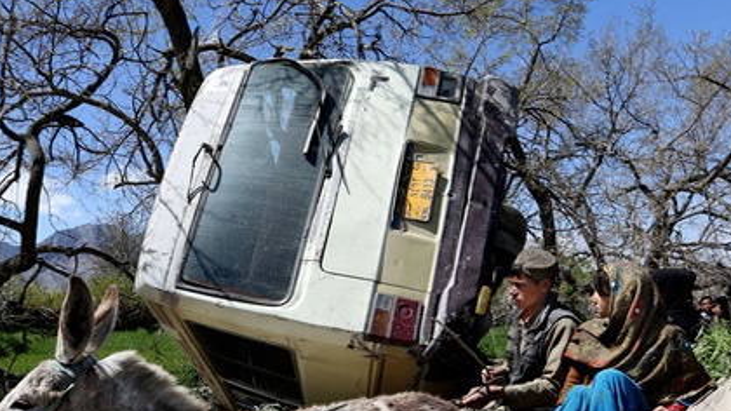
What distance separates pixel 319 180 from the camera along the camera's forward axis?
17.0ft

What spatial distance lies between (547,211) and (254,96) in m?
5.98

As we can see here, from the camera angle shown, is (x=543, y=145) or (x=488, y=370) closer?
(x=488, y=370)

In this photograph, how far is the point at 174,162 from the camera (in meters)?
5.63

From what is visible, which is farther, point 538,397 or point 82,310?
point 538,397

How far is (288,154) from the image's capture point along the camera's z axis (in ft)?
17.4

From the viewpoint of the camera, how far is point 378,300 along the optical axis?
4.78m

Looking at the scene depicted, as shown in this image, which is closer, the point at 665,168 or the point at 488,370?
the point at 488,370

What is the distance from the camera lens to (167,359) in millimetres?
11592

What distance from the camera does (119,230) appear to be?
33.0ft

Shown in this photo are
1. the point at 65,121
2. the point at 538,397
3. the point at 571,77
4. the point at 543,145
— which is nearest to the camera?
the point at 538,397

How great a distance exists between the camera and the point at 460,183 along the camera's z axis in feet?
17.2

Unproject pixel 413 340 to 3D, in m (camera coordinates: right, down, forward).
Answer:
(0.27, 0.77, 4.81)

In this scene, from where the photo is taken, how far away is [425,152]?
526 centimetres

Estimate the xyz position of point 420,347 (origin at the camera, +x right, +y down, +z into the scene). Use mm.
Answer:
(307, 816, 4829)

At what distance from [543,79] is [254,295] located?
29.3 feet

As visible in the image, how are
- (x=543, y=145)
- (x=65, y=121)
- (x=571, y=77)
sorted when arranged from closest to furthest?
(x=65, y=121), (x=543, y=145), (x=571, y=77)

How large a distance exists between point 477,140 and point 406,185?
57cm

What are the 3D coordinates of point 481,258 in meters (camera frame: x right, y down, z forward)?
(0.68, 0.32, 5.10)

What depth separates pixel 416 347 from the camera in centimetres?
483

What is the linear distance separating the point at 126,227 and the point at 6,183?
6.68 feet

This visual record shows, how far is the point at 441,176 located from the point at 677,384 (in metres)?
1.75

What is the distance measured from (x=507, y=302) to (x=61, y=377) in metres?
8.54
